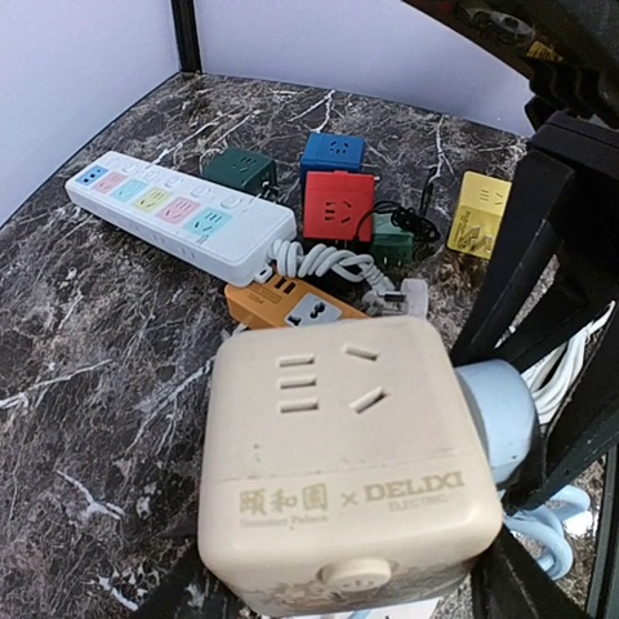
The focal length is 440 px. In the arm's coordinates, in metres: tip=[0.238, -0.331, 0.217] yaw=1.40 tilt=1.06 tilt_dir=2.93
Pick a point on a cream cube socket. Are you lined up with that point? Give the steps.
Cream cube socket: pixel (350, 495)
Going straight down, the gripper lands at: (359, 545)
Error right in the image ~ -0.003 m
Error up in the image ~ 0.006 m
Image right, in the arm's axes = (cos(yaw), sin(yaw)) = (cos(1.40), sin(1.40)) = (0.170, 0.985)
Image up, in the arm's axes = (-sin(yaw), cos(yaw)) = (-0.985, 0.170)
Move = error right * image right + error up * image up = -0.003 * (0.170, 0.985) + 0.006 * (-0.985, 0.170) = (-0.006, -0.002) m
Target = tip + move = (0.238, -0.331) + (-0.006, -0.002) = (0.232, -0.333) m
Length of the move = sqrt((-0.006)**2 + (-0.002)**2) = 0.006 m
Lined up (within 0.02 m)? 0.006 < 0.02, so yes
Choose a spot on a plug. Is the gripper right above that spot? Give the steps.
Plug: pixel (244, 170)
Going straight down, the gripper lands at: (359, 545)
Error right in the image ~ -0.095 m
Error up in the image ~ 0.343 m
Image right, in the arm's axes = (cos(yaw), sin(yaw)) = (cos(1.40), sin(1.40)) = (0.170, 0.985)
Image up, in the arm's axes = (-sin(yaw), cos(yaw)) = (-0.985, 0.170)
Move = error right * image right + error up * image up = -0.095 * (0.170, 0.985) + 0.343 * (-0.985, 0.170) = (-0.354, -0.035) m
Target = tip + move = (0.238, -0.331) + (-0.354, -0.035) = (-0.116, -0.366) m
Length of the move = sqrt((-0.354)**2 + (-0.035)**2) = 0.356 m
Lined up (within 0.02 m)? 0.356 >= 0.02, so no
